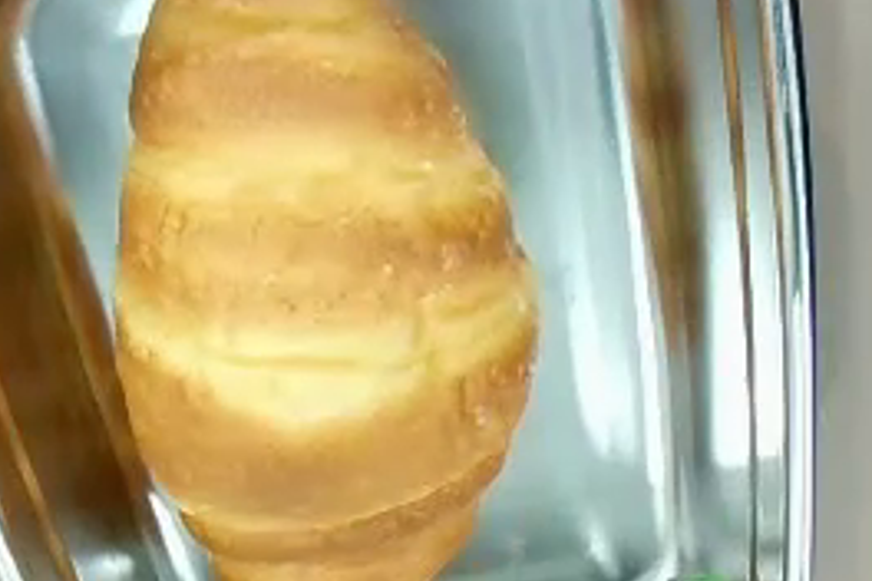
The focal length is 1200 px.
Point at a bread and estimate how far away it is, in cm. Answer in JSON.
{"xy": [325, 305], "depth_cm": 16.9}
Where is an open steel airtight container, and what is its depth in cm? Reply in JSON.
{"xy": [645, 113], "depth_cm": 19.7}
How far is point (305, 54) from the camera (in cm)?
16.7
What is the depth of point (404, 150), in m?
0.170
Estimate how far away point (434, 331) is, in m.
0.173
